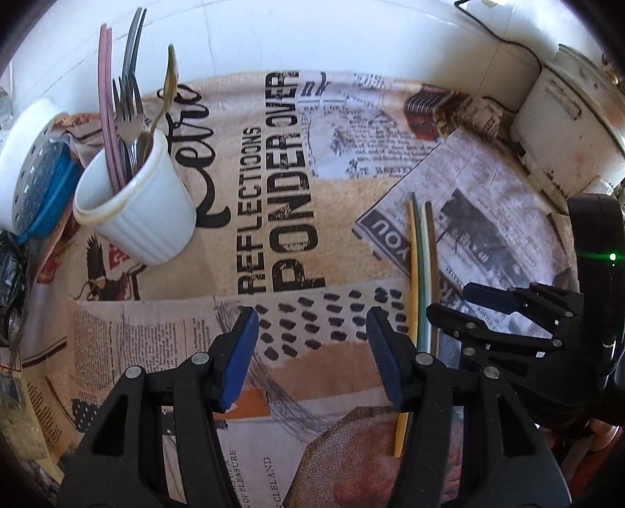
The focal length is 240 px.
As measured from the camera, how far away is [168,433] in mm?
126

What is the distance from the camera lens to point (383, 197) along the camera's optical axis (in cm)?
23.3

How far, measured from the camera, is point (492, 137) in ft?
0.938

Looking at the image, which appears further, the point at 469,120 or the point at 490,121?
the point at 469,120

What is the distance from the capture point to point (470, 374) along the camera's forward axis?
0.216 ft

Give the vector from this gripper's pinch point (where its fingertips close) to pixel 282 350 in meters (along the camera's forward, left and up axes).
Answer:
(0.037, 0.023, -0.038)

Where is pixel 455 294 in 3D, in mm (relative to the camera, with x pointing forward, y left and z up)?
(189, -129, -38)

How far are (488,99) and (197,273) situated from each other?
0.526m

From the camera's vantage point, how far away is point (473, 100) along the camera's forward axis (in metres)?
0.283

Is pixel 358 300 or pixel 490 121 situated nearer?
pixel 358 300

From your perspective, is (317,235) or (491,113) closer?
(317,235)

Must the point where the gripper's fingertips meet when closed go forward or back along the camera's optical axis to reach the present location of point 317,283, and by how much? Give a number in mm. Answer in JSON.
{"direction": "forward", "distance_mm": 60}

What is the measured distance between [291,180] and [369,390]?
0.203 metres

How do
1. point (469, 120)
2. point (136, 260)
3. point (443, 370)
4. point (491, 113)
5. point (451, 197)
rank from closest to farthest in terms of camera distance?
point (443, 370)
point (136, 260)
point (451, 197)
point (491, 113)
point (469, 120)

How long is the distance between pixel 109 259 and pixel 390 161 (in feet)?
1.093

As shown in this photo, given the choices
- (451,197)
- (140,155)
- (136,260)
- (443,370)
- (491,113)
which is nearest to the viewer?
(443,370)

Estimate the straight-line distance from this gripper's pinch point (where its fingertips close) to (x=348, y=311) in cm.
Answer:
5.9

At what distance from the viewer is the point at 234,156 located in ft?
0.810

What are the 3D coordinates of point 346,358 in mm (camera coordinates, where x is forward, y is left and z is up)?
(166, -25, -80)

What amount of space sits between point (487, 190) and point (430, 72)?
0.205 meters

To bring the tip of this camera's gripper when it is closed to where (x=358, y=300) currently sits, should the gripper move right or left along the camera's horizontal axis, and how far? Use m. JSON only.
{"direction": "right", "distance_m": 0.036}

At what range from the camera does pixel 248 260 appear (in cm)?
19.5

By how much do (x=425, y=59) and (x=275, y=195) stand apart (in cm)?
31.2

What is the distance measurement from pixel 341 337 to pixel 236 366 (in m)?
0.107

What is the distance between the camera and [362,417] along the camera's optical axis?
0.146 metres

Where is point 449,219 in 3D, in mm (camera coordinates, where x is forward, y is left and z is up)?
(223, -144, 34)

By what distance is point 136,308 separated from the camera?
17.0 cm
